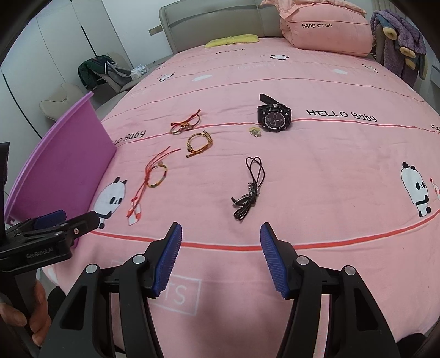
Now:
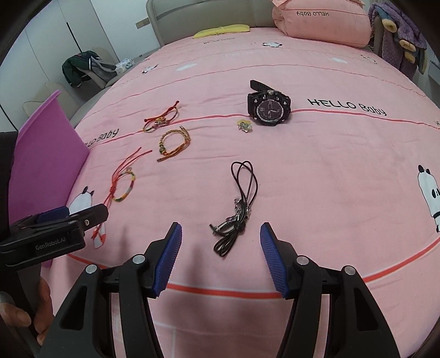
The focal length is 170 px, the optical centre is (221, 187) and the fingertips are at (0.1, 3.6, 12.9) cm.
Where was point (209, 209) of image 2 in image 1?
[230, 189]
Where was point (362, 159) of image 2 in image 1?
[347, 156]
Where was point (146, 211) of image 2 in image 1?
[179, 193]
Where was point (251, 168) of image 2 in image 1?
[260, 162]
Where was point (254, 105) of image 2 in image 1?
[263, 116]
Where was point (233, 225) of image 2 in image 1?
[247, 199]
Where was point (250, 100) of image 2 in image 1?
[260, 112]
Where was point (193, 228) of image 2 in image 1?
[218, 203]
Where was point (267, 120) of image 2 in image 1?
[272, 127]
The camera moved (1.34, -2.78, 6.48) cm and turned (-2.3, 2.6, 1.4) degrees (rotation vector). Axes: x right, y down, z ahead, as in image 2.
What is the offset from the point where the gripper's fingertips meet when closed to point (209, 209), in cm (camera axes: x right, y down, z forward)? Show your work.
Match in image 1: (230, 189)
Lens distortion: small
Without the rotation = (230, 189) rotated by (2.3, -2.6, -1.4) degrees = (222, 182)
Parallax in y = 182 - 209 = -27 px
Pixels from centre = 182 - 187 = -5 px
Depth = (focal length * move down - pixels from centre * move ahead) / parallax = (170 * (-2.78) - (-5) * 6.48) / (-27) = (-472.6 - (-32.4)) / (-27) = -440.2 / (-27) = 16.3 cm
Right of the camera = (x - centre x) * depth / focal length = (209 - 221) * 16.3 / 170 = -1.2 cm
Down from the camera = (y - centre y) * depth / focal length = (209 - 187) * 16.3 / 170 = 2.1 cm
Offset = (right, down, depth) - fingertips = (-1.2, 2.1, 16.3) - (0.1, 3.6, 12.9) = (-1.3, -1.5, 3.4) cm
Would closing now pinch that exact spot? no
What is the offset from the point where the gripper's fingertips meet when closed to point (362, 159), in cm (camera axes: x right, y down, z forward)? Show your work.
Match in image 1: (347, 156)
Lens distortion: too large to triangulate
Depth by eye ~ 16.0 cm
Right of the camera ~ 18.3 cm
Down from the camera ~ -3.7 cm
Offset = (right, down, depth) - fingertips = (18.3, -3.7, 16.0) - (0.1, 3.6, 12.9) = (18.2, -7.3, 3.1) cm
Would closing now pinch that exact spot? no
